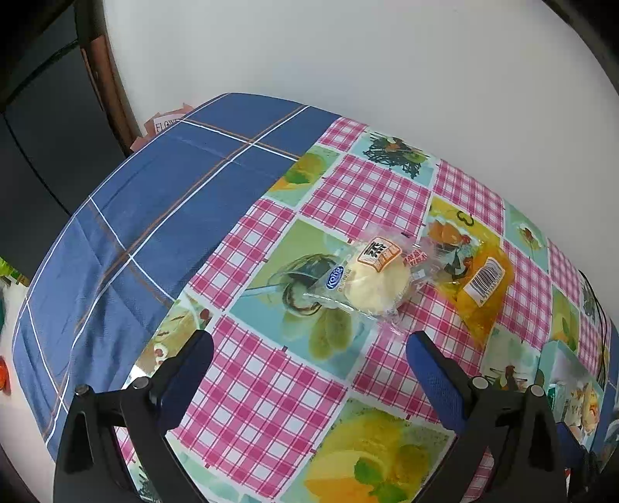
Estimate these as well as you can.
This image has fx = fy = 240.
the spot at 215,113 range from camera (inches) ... 13.7
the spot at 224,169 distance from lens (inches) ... 10.8
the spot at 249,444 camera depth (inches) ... 5.7
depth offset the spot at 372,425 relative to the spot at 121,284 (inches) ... -1.6
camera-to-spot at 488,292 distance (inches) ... 6.4
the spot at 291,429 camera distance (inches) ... 6.0
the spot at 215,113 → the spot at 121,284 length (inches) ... 13.4
